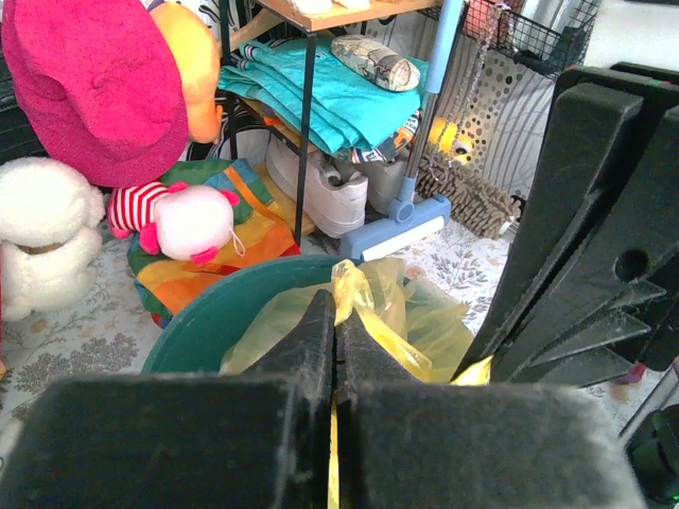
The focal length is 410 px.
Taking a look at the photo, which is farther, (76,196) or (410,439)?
(76,196)

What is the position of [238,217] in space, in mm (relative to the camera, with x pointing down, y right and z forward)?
(-71, -167, 677)

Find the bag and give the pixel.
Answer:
[366,308]

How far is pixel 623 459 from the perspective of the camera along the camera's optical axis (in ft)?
0.103

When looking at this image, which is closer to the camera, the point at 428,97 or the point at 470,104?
the point at 428,97

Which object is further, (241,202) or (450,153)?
(450,153)

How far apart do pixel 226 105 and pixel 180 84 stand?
198mm

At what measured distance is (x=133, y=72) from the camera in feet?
1.428

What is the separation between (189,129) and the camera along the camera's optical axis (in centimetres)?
60.5

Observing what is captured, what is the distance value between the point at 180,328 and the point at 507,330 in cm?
23.3

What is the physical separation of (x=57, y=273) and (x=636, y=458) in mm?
798

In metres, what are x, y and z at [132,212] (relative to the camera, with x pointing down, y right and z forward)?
(-0.072, -0.308, 0.606)

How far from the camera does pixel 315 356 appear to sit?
90 millimetres

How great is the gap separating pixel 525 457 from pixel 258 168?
82.4 centimetres

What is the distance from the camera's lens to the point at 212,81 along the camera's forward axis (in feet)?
1.828

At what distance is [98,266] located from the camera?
65.0 centimetres

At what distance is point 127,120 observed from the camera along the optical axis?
45.5 cm

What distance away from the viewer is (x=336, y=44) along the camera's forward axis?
2.010 feet
